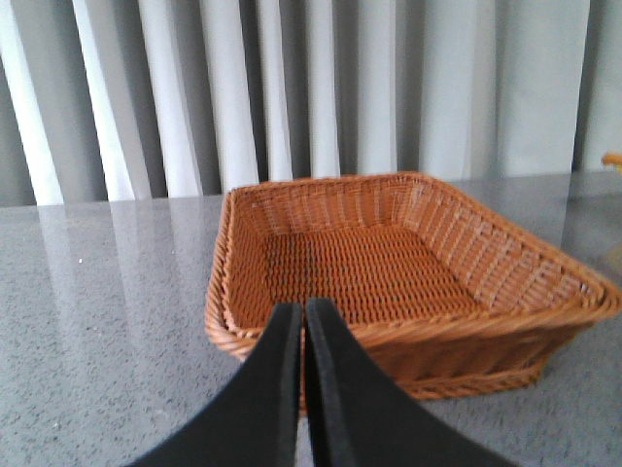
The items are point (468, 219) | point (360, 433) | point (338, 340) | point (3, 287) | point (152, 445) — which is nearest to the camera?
point (360, 433)

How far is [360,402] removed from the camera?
0.230 ft

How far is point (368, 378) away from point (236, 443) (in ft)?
0.080

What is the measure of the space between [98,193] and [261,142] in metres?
0.279

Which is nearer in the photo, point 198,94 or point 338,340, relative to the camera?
point 338,340

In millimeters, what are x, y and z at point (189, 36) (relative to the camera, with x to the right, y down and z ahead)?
(-182, -260, 711)

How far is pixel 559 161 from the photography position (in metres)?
0.785

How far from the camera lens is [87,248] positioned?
560mm

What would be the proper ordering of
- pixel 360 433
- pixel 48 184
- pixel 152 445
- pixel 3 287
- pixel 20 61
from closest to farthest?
pixel 360 433
pixel 152 445
pixel 3 287
pixel 20 61
pixel 48 184

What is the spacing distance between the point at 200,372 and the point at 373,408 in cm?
28.3

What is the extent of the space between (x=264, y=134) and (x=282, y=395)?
2.349ft

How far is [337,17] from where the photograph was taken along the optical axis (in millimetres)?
704

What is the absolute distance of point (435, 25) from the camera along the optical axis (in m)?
0.702

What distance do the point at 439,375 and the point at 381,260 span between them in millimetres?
189

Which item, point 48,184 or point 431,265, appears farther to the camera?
point 48,184

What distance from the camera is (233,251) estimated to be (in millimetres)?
373

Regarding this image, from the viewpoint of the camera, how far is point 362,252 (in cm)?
48.7

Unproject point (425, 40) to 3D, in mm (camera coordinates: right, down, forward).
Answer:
(171, -257, 720)

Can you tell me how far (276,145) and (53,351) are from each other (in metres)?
0.463

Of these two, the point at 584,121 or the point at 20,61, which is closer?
the point at 20,61

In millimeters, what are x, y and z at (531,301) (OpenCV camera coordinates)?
(153, 62, 334)

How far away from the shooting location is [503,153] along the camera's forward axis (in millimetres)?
786

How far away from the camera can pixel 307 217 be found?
0.553 meters
